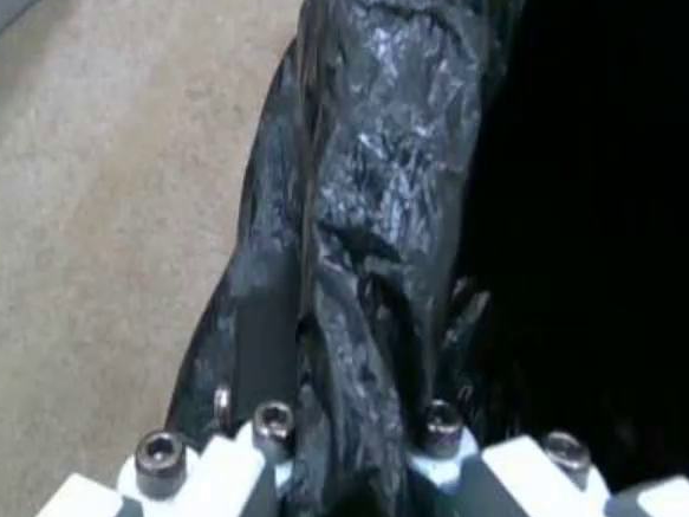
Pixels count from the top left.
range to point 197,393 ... 12.5 centimetres.
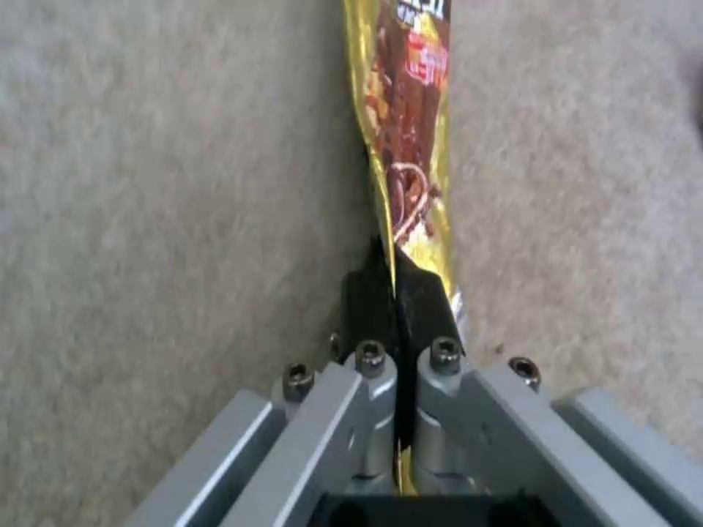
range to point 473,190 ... 16.6 centimetres.
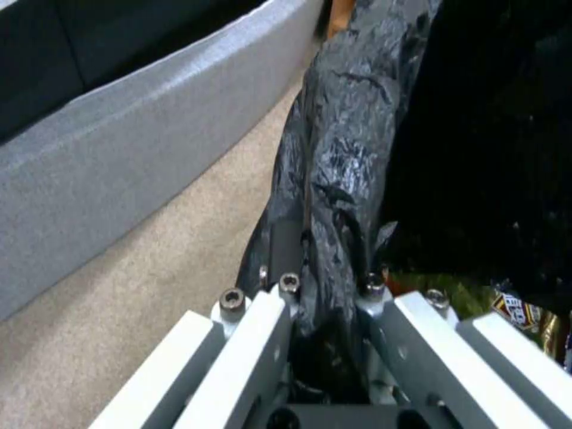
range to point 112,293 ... 43.0 centimetres.
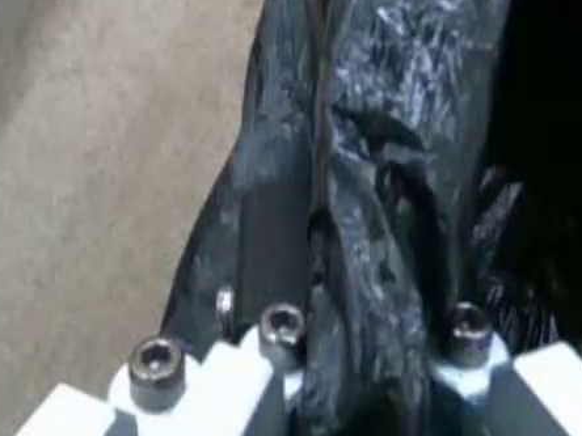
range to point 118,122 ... 53.2 centimetres.
